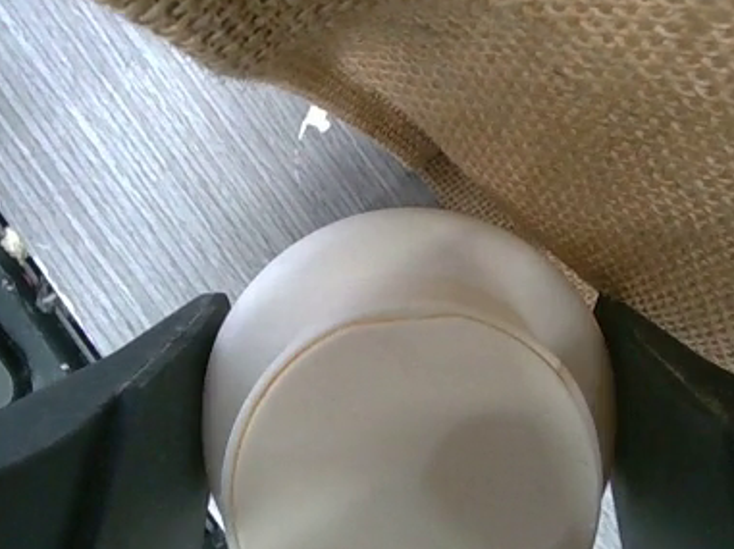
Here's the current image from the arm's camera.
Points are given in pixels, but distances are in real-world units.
Measure the straight-line distance from point (x=305, y=365) to point (x=97, y=187). Answer in a sentence.

The 3D distance between point (x=305, y=365) and point (x=97, y=187) comes to 6.7 inches.

I'd like the distance from the camera to point (x=305, y=365). Answer in a sentence.

Seen from the camera, point (x=305, y=365) lies at a depth of 3.8 inches.

How far does point (x=347, y=449) lie from the point of view of this shot? Answer in a sentence.

Along the camera's viewing axis, point (x=347, y=449) is 3.9 inches out.

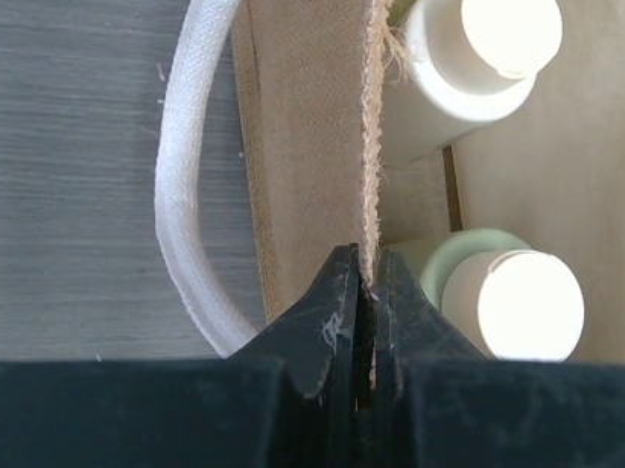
Measure the straight-line distance from point (x=63, y=342) to point (x=542, y=278). Answer in a sentence.

The 3D distance between point (x=63, y=342) and point (x=542, y=278) comes to 9.8 inches.

I'd like the distance from the camera to point (x=63, y=342). Answer in a sentence.

Seen from the camera, point (x=63, y=342) lies at a depth of 13.1 inches.

How far does point (x=540, y=142) lie from the point of view of this shot? Answer in a sentence.

Along the camera's viewing axis, point (x=540, y=142) is 11.9 inches out.

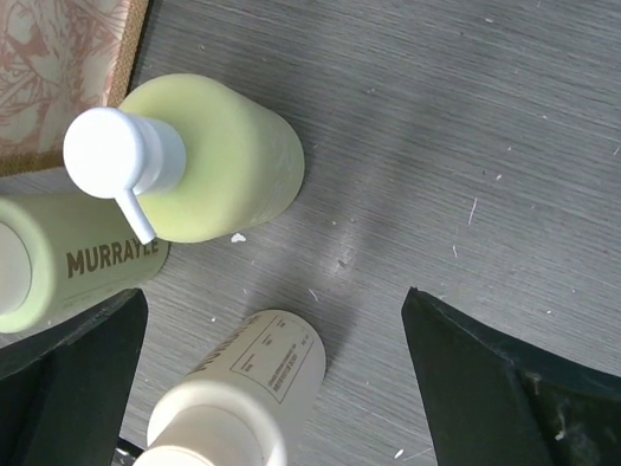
Measure the straight-line distance from point (x=396, y=434) to point (x=398, y=363). Answer in a sentence.

The 3D distance between point (x=396, y=434) and point (x=398, y=363) comes to 2.0 inches.

I'd like the distance from the camera to point (x=59, y=220). Answer in a sentence.

Seen from the camera, point (x=59, y=220) lies at a depth of 9.0 inches.

How far does point (x=360, y=92) lie from the point of view of this shot? Answer in a sentence.

Along the camera's viewing axis, point (x=360, y=92) is 11.5 inches out.

